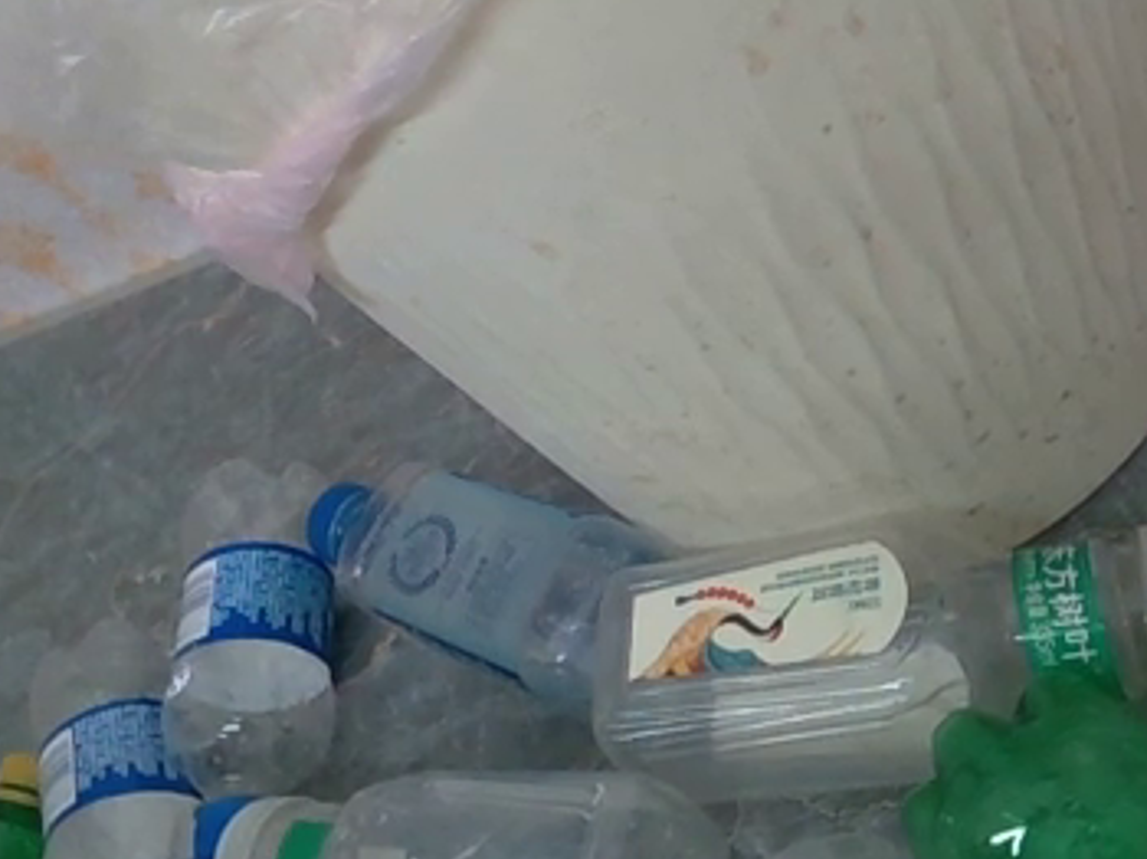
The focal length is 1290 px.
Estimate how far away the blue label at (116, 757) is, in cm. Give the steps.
True span: about 4.5 cm
Endpoints: (40, 777), (164, 746)
Apparent span = sqrt((164 - 40)^2 + (777 - 746)^2) = 128 px
Depth = focal length * true span / apparent span = 1290 * 4.5 / 128 = 45.4 cm
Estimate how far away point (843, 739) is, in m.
0.320
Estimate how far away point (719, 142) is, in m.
0.244
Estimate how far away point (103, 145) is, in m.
0.243
